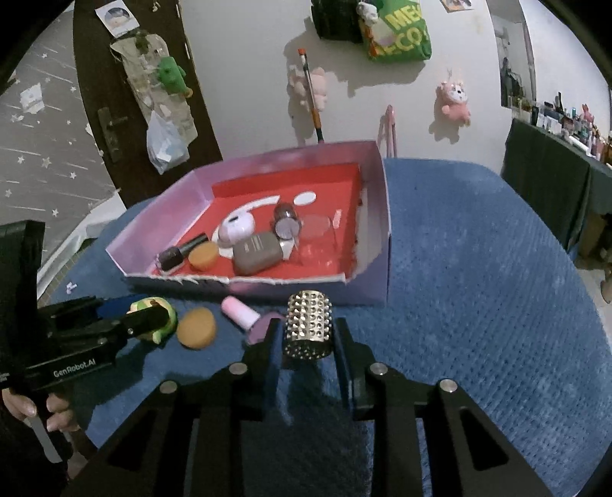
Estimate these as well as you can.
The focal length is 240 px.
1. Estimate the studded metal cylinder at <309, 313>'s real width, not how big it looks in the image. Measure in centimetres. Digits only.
2.3
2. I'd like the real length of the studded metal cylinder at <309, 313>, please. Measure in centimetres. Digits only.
3.6
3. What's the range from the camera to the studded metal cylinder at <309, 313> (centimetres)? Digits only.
11.5
